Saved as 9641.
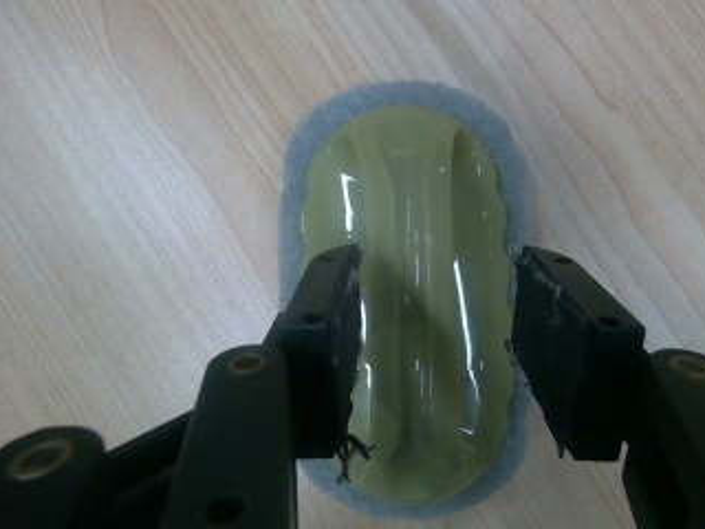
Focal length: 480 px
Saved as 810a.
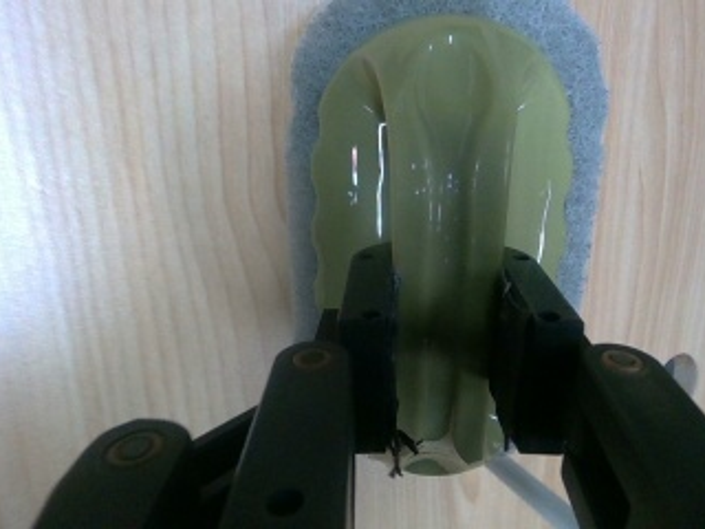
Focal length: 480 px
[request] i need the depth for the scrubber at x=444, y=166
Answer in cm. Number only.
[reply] 9.0
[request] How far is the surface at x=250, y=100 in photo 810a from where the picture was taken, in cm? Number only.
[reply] 17.0
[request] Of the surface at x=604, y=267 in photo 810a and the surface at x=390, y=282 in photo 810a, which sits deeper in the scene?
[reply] surface at x=604, y=267 in photo 810a
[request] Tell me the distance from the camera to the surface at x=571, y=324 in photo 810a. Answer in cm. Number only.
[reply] 7.4
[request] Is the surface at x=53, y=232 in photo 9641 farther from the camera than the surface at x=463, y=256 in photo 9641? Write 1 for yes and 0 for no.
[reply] 1
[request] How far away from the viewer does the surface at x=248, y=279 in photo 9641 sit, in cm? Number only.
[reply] 17.3
